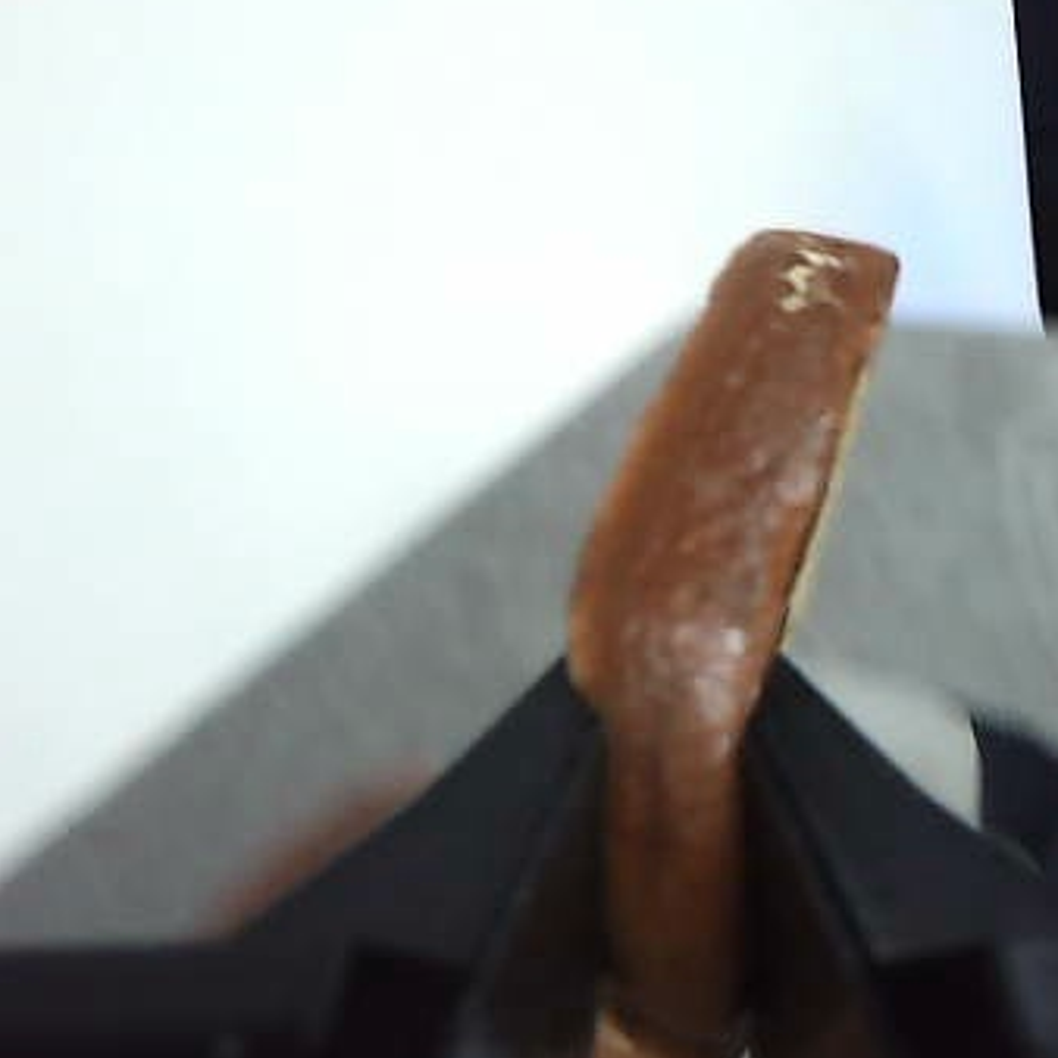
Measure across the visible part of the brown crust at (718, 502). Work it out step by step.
Real size ≈ 6.4 cm
Edge pixels: (614, 993), (777, 231)
Size in pixels = sqrt((777 - 614)^2 + (993 - 231)^2) = 779 px
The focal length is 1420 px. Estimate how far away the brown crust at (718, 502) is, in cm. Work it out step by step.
Depth = focal length * real size / size in pixels = 1420 * 6.4 / 779 = 11.7 cm
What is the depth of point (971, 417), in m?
0.82
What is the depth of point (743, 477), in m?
0.11
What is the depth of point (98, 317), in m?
0.64
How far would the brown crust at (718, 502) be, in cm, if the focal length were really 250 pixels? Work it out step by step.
Depth = focal length * real size / size in pixels = 250 * 6.4 / 779 = 2.1 cm
